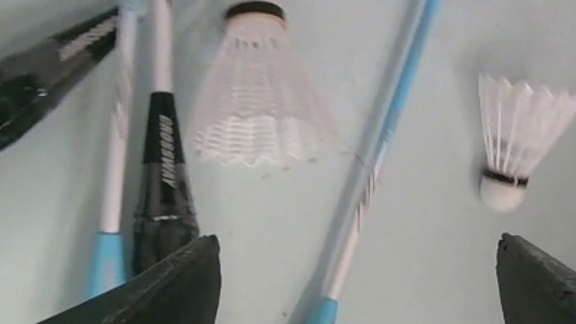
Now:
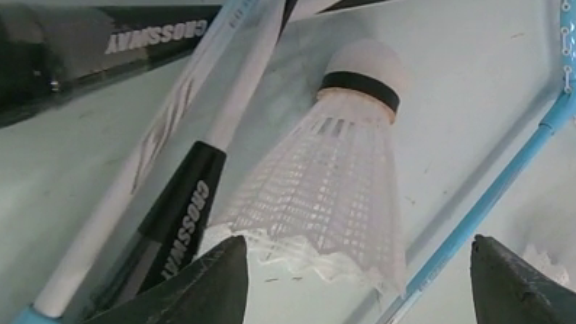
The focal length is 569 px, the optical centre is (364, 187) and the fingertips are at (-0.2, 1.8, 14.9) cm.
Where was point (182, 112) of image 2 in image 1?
[129, 79]
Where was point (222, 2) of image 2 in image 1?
[119, 0]
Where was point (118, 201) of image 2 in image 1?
[118, 147]
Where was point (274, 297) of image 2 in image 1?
[275, 188]
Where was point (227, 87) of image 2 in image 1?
[152, 52]
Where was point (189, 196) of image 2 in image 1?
[158, 127]
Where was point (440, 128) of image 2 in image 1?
[346, 17]
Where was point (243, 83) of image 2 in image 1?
[160, 45]
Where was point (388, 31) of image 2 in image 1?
out of view
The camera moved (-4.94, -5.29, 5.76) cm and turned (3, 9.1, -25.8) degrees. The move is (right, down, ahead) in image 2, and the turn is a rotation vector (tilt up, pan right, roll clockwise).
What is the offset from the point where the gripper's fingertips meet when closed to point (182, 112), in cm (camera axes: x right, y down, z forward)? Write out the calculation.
Same point in image 1: (129, 79)
Lens distortion: small
Without the rotation = (129, 79) rotated by (-3, -9.1, 25.8) degrees = (93, -15)
Parallax in y = -15 - 112 = -127 px
Pixels from centre = -15 - 187 = -202 px
Depth = (focal length * move down - pixels from centre * move ahead) / parallax = (569 * (-5.29) - (-202) * 5.76) / (-127) = (-3010.01 - (-1163.52)) / (-127) = -1846.49 / (-127) = 14.5 cm
Right of the camera = (x - centre x) * depth / focal length = (182 - 364) * 14.5 / 569 = -4.6 cm
Down from the camera = (y - centre y) * depth / focal length = (112 - 187) * 14.5 / 569 = -1.9 cm
From the fingertips = (right, down, depth) - fingertips = (-4.6, -1.9, 14.5) - (-0.2, 1.8, 14.9) = (-4.4, -3.7, -0.4) cm
If I closed now, would that point be between the fingertips? no
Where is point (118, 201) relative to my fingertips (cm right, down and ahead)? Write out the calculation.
Same point in image 1: (118, 147)
Lens distortion: small
Without the rotation = (118, 147) rotated by (-3, -9.1, 25.8) degrees = (47, 42)
Parallax in y = 42 - 201 = -159 px
Pixels from centre = 42 - 187 = -145 px
Depth = (focal length * move down - pixels from centre * move ahead) / parallax = (569 * (-5.29) - (-145) * 5.76) / (-159) = (-3010.01 - (-835.2)) / (-159) = -2174.81 / (-159) = 13.7 cm
Right of the camera = (x - centre x) * depth / focal length = (118 - 364) * 13.7 / 569 = -5.9 cm
Down from the camera = (y - centre y) * depth / focal length = (201 - 187) * 13.7 / 569 = 0.3 cm
From the fingertips = (right, down, depth) - fingertips = (-5.9, 0.3, 13.7) - (-0.2, 1.8, 14.9) = (-5.7, -1.5, -1.2) cm
If I closed now, would that point be between the fingertips? no
